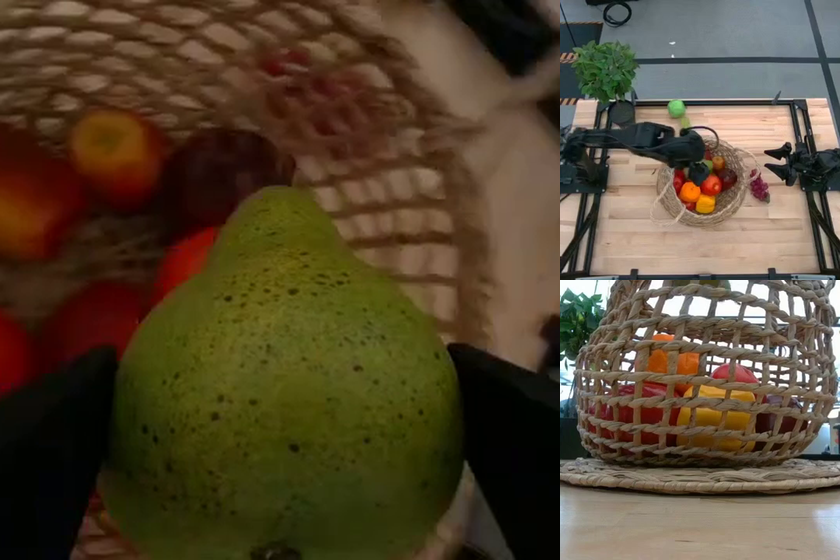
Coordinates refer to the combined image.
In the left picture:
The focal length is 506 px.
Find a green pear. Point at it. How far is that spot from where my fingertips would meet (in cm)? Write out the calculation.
Where the fingertips would meet: pixel (288, 372), depth ≈ 11.0 cm
Green pear: pixel (284, 381), depth ≈ 8.0 cm
Ahead = object depth − fingertip depth = 8.0 − 11.0 = -3.0 cm
Right of the fingertips ≈ -0.3 cm
Down from the fingertips ≈ -0.4 cm
Distance = √(ahead² + right² + down²) = √((-3.0)² + (-0.3)² + (-0.4)²) = 3.0 cm
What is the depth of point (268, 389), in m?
0.080
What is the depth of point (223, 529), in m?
0.081
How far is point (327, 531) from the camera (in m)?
0.081
